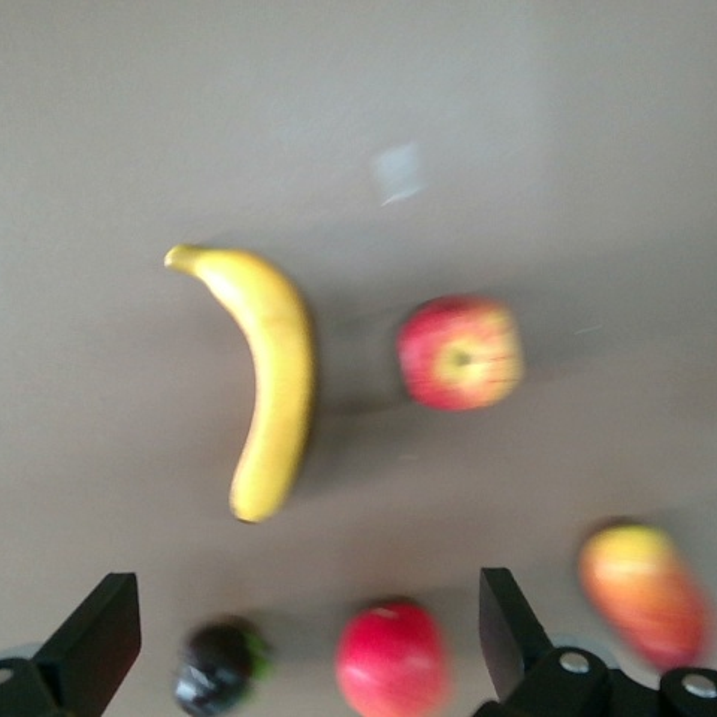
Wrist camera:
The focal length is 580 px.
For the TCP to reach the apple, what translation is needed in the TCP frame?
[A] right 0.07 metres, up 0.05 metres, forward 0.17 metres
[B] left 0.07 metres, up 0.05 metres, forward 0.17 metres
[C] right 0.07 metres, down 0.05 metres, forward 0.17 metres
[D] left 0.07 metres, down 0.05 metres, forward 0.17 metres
A
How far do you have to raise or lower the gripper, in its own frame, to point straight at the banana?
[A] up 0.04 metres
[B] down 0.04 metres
A
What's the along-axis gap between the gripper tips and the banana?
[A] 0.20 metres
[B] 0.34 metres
A
